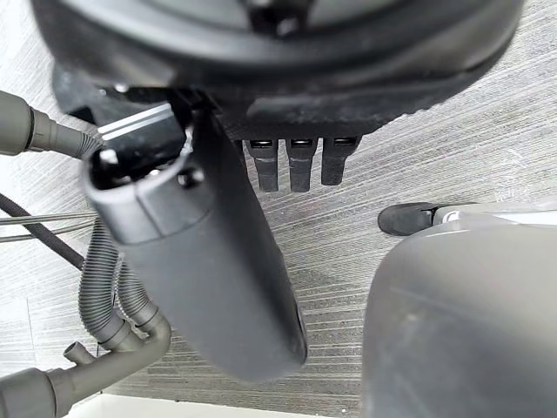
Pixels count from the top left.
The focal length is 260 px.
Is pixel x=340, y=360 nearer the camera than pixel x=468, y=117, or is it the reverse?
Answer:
pixel x=468, y=117
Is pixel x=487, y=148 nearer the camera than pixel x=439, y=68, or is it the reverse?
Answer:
pixel x=439, y=68
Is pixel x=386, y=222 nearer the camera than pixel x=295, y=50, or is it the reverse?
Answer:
pixel x=295, y=50
